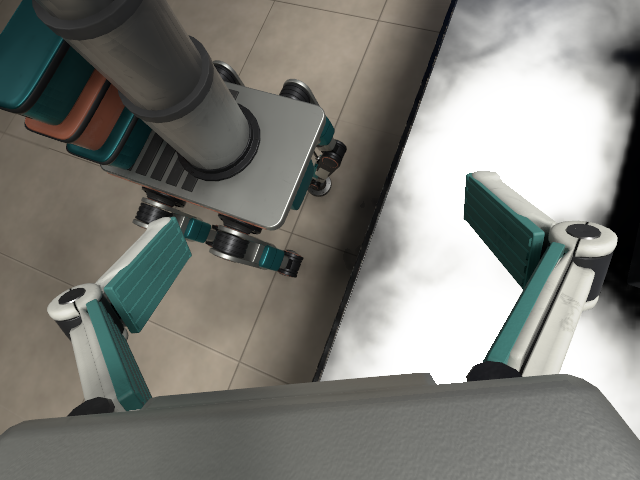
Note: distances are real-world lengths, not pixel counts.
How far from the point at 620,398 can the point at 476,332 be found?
11.1 cm

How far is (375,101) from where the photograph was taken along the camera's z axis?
135.7cm

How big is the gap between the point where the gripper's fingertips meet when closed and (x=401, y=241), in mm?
156

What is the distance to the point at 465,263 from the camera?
0.971ft

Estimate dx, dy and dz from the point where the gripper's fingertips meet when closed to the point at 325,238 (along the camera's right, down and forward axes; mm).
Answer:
(21, 6, 1080)

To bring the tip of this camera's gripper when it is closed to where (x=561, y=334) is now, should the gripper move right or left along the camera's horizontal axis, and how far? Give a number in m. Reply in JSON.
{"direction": "right", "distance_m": 0.060}

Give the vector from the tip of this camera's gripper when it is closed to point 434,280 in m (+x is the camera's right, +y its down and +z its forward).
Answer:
(0.102, 0.048, 0.124)

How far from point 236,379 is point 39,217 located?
44.25 inches

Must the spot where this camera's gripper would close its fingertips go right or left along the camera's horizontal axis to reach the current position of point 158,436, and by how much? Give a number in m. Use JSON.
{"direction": "left", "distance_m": 0.024}

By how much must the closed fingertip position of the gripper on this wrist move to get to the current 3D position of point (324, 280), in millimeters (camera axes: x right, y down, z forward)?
(17, 159, 1044)

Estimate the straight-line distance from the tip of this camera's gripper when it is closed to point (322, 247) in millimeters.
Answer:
1074

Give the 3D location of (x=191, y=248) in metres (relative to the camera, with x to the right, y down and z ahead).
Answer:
(-0.505, 0.033, 1.318)

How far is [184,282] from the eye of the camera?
128.9 centimetres

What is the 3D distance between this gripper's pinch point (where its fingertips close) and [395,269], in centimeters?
15.3

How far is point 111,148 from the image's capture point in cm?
69.1

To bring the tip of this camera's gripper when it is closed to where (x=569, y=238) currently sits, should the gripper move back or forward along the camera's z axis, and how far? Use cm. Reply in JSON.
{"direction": "back", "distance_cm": 7.0}

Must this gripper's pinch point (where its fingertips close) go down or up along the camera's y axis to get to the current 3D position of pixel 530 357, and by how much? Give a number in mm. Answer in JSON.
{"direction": "down", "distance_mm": 39}

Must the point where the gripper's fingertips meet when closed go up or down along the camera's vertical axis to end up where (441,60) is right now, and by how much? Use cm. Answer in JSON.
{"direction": "up", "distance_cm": 17.3}

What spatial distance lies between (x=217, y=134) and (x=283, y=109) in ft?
0.65

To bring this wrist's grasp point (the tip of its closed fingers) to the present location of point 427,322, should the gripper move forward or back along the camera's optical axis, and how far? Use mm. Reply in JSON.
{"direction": "forward", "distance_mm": 117}
